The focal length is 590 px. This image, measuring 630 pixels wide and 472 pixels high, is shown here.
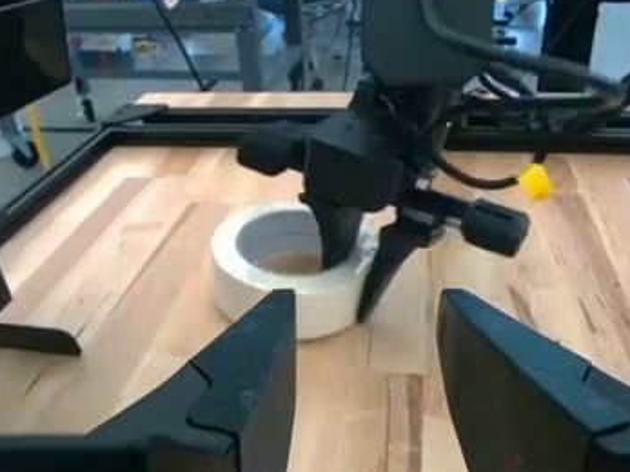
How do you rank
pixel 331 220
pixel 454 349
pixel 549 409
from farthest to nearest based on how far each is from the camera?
pixel 331 220 → pixel 454 349 → pixel 549 409

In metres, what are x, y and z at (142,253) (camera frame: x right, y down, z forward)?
(-0.141, 0.014, 0.483)

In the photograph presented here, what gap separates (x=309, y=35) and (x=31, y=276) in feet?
8.887

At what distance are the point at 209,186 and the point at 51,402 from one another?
0.907 feet

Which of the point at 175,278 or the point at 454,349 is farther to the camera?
the point at 175,278

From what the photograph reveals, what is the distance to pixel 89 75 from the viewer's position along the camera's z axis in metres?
2.408

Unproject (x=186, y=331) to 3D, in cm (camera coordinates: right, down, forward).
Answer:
(-8.6, 6.4, 39.7)

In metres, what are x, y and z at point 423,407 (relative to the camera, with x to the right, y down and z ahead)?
(0.061, 0.095, 0.329)

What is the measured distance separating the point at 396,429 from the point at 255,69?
74.67 inches

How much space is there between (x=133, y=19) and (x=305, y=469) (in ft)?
6.905

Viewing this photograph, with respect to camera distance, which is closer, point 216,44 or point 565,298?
point 565,298

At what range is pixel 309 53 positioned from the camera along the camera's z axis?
2.911m

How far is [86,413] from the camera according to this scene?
0.342 metres

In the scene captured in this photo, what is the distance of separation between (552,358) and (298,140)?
0.987 ft

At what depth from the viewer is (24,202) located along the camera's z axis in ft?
1.765

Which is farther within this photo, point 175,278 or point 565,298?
point 175,278

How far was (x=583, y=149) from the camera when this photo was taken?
1.904ft

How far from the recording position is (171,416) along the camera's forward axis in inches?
2.42

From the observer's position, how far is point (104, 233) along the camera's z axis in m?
0.512

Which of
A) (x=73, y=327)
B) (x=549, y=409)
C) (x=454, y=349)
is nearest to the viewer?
(x=549, y=409)

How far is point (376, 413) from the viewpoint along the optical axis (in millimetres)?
328

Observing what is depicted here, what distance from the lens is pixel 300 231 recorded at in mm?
443

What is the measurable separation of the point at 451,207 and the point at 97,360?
0.793 ft
